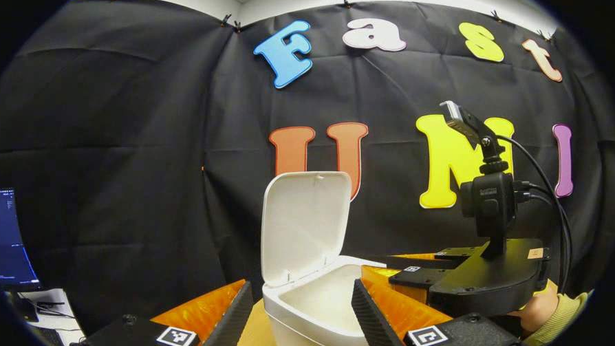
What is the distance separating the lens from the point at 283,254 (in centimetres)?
28.3

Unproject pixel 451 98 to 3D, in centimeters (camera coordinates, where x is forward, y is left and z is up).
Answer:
(54.0, -44.3, 27.7)

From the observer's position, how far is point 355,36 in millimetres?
638

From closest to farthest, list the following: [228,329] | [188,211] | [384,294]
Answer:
[228,329]
[384,294]
[188,211]

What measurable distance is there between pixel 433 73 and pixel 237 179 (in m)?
0.769

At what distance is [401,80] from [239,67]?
595 mm

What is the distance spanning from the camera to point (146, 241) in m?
0.513

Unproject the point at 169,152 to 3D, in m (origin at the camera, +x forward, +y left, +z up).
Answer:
(0.614, 0.448, 0.087)

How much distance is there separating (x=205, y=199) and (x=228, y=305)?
704 millimetres

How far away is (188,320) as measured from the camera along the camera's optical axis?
7.1 centimetres

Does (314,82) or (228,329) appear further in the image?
(314,82)

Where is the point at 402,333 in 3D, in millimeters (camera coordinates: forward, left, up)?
(64, -42, -78)

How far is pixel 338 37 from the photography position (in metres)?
0.658

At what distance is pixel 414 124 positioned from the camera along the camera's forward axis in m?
0.574

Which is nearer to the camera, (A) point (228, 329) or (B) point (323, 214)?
(A) point (228, 329)

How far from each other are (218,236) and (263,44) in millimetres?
868

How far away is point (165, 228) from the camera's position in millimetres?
577

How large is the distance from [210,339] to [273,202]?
8.03 inches

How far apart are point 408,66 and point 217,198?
0.832 m

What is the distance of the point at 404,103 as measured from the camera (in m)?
0.589

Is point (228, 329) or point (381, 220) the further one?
point (381, 220)

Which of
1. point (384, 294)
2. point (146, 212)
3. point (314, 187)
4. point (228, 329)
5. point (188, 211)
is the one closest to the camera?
point (228, 329)

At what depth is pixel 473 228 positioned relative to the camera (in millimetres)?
497
